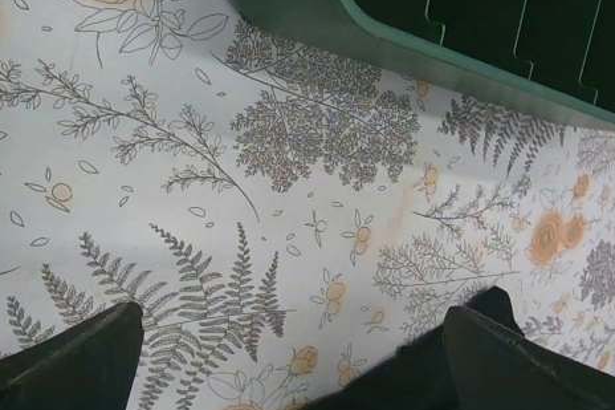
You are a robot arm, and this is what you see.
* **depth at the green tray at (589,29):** 0.259 m
